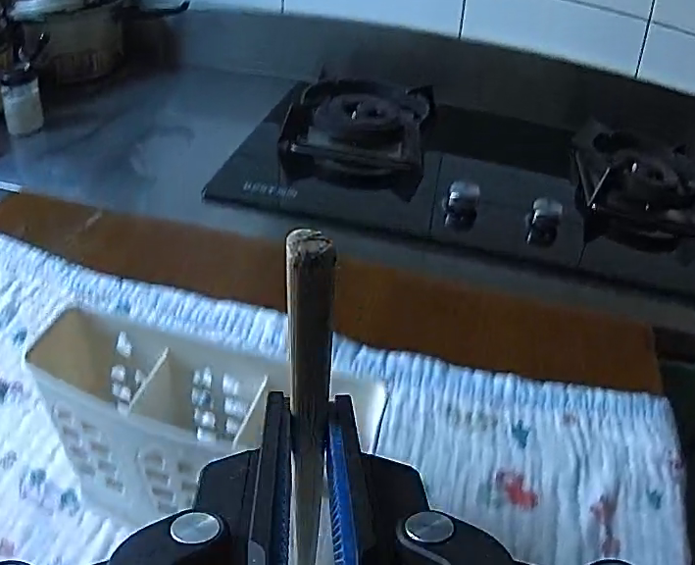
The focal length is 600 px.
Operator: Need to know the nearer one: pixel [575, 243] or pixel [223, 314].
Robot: pixel [223, 314]
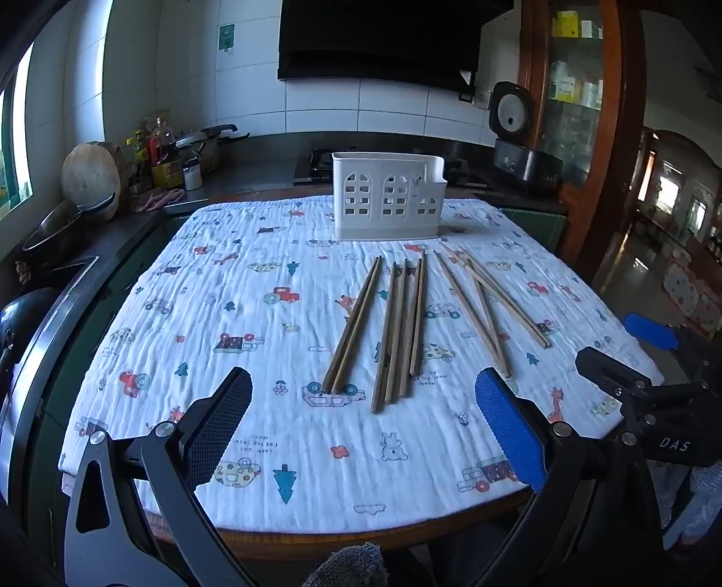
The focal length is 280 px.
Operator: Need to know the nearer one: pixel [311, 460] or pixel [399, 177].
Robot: pixel [311, 460]
